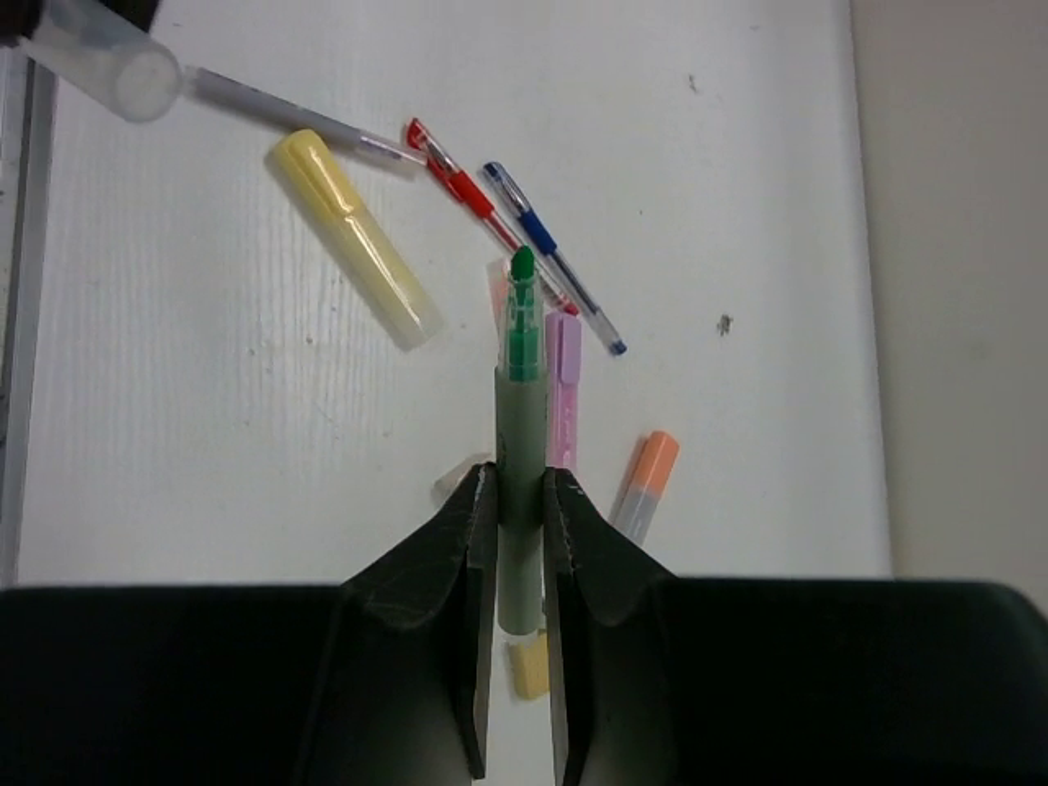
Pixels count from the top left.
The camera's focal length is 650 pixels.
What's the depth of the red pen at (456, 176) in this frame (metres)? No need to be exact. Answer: The depth is 0.36 m.
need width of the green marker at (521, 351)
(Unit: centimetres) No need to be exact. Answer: About 1 cm across.
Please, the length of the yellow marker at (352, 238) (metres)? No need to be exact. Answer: Maybe 0.12 m.
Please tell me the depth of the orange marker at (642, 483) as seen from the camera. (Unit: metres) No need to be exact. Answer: Somewhere near 0.42 m.
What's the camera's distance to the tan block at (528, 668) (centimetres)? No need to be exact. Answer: Its depth is about 35 cm.
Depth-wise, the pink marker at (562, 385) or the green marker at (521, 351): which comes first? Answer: The green marker is in front.
